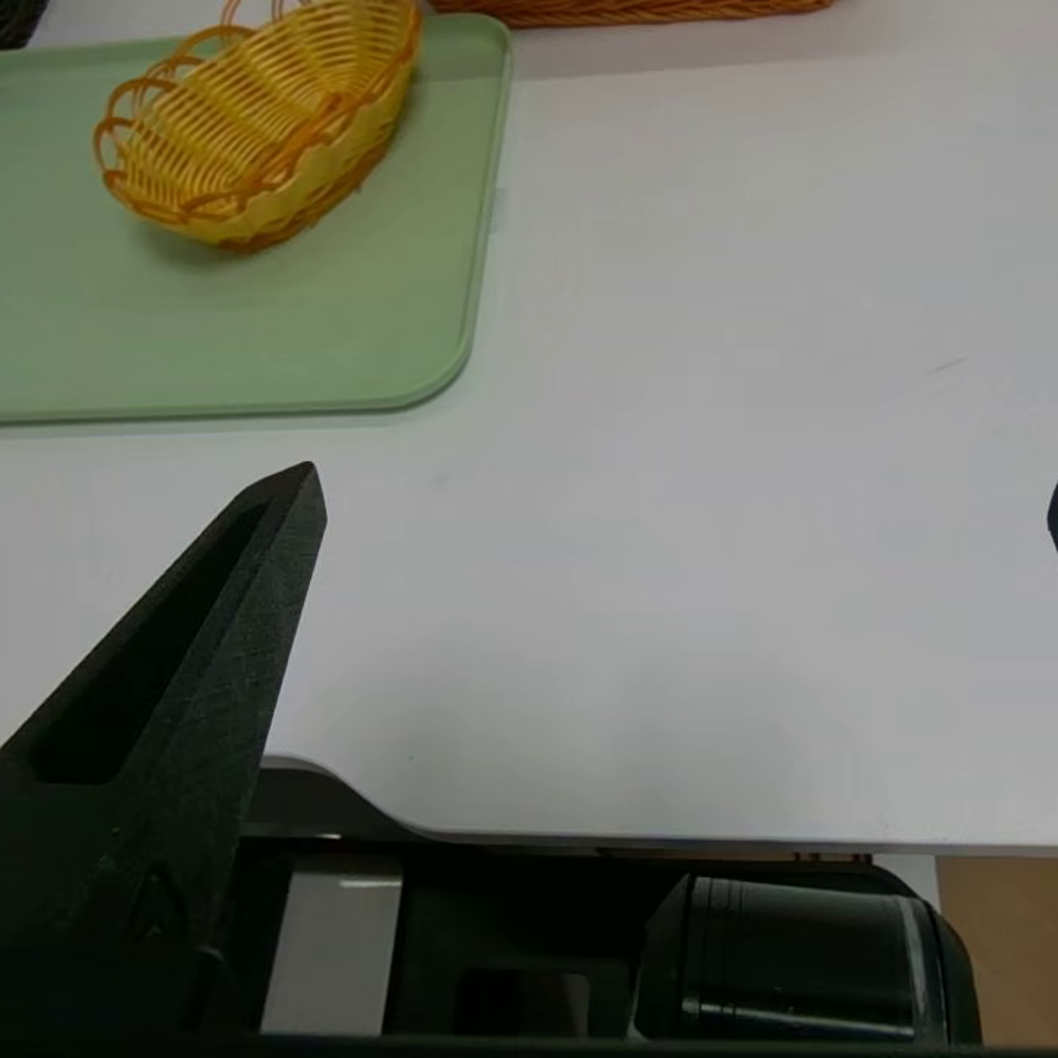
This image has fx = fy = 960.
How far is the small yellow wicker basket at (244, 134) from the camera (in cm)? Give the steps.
True size ≈ 13.4 cm
Edges: (97, 125), (396, 125)
Size in pixels = 396 − 97 = 299 px
Distance = focal length × true size ÷ size in pixels = 960 × 13.4 ÷ 299 = 43.0 cm
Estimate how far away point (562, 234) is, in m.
0.44
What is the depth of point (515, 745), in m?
0.32
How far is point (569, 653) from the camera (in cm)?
33.9
